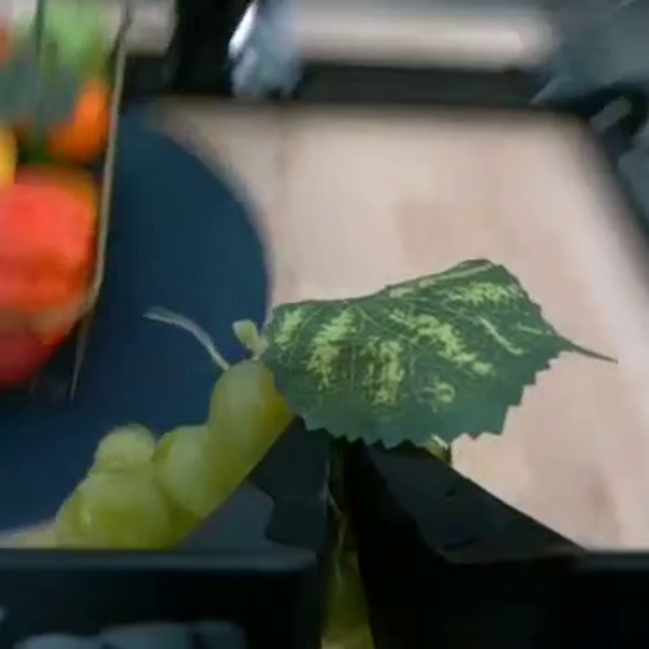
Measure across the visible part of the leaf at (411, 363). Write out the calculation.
Physical span ≈ 4.5 cm
Edge pixels: (285, 394), (553, 330)
Span in pixels = sqrt((553 - 285)^2 + (394 - 330)^2) = 276 px
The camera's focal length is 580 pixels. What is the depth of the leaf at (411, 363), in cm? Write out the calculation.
Distance from the camera = focal length * physical span / span in pixels = 580 * 4.5 / 276 = 9.5 cm
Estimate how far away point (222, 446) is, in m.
0.11
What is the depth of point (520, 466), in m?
0.36
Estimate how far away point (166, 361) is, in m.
0.38
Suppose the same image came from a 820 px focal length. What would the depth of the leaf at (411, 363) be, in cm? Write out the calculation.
Distance from the camera = focal length * physical span / span in pixels = 820 * 4.5 / 276 = 13.4 cm
